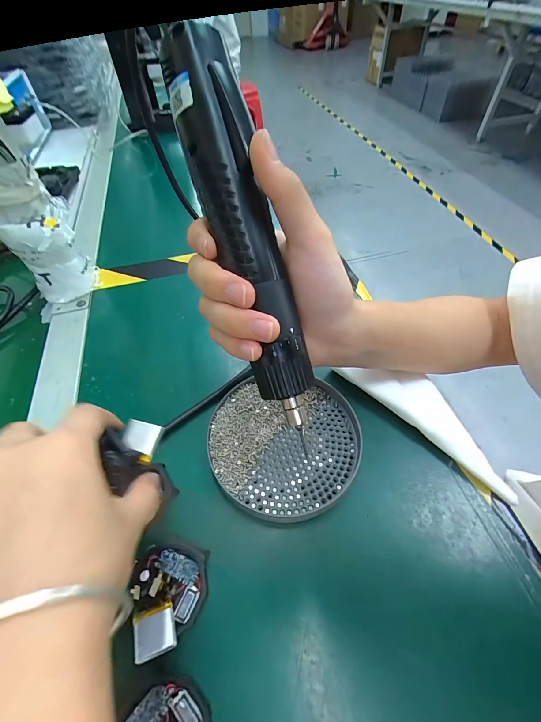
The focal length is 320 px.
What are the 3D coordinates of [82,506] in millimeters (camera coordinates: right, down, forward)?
(-74, 58, 126)

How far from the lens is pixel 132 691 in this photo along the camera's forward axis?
16.3cm

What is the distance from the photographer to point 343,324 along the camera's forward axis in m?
0.19

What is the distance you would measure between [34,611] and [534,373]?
0.37 metres

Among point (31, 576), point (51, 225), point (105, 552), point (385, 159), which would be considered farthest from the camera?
point (385, 159)

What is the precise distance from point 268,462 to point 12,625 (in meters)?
0.17

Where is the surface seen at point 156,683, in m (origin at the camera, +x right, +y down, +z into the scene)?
(-0.060, 0.169, 0.167)

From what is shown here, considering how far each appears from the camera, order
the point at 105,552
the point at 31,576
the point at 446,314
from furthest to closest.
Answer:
the point at 446,314 → the point at 105,552 → the point at 31,576

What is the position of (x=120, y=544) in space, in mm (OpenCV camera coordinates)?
(-61, 74, 129)

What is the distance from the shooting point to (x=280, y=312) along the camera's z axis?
171mm

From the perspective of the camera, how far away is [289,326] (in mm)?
172

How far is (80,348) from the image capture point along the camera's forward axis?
0.32 meters

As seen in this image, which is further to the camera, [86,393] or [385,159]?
[385,159]

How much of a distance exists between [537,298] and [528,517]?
0.22 meters

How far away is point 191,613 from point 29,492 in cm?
12.8

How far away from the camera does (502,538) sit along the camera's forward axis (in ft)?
0.69

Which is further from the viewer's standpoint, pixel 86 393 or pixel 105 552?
pixel 86 393

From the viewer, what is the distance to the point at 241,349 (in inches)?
6.61

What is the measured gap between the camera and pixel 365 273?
1.66 meters

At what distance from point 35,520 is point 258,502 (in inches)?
5.47

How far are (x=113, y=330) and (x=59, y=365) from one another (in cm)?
6.0

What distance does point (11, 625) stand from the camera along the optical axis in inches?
3.50

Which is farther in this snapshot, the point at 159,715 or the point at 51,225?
the point at 51,225
